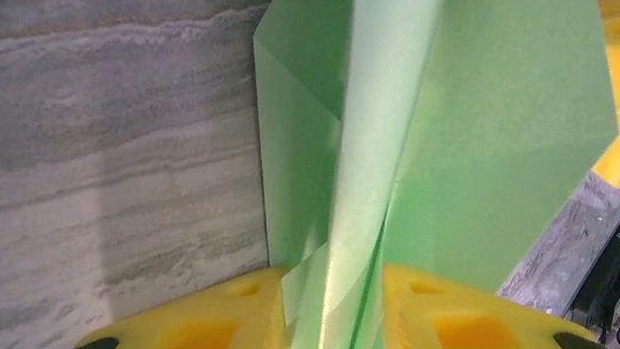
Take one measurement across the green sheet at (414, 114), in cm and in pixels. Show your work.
Real size ≈ 6.0 cm
Edges: (259, 126), (611, 100)
Size in pixels = √((611 − 259)² + (126 − 100)²) = 353 px
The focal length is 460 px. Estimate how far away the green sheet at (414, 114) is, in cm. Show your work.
Depth = focal length × real size / size in pixels = 460 × 6.0 / 353 = 7.8 cm
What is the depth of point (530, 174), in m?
0.081
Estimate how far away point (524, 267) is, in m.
0.208
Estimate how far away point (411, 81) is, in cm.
7.9
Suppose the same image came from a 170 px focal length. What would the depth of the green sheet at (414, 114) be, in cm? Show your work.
Depth = focal length × real size / size in pixels = 170 × 6.0 / 353 = 2.9 cm
